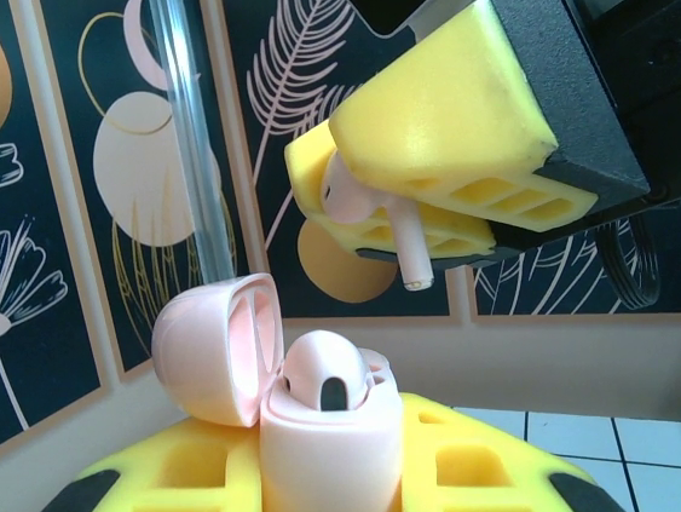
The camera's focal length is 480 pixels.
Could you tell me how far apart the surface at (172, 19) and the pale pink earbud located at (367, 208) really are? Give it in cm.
Estimated: 84.9 cm.
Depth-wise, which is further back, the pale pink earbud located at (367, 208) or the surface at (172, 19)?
The surface at (172, 19) sits farther back.
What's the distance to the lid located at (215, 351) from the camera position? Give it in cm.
Around 6.5 cm.
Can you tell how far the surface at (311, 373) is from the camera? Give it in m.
Roughly 0.065 m.
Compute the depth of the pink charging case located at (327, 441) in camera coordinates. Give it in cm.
Its depth is about 5.8 cm.
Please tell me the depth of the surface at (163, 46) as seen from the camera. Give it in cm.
The surface at (163, 46) sits about 79.4 cm away.
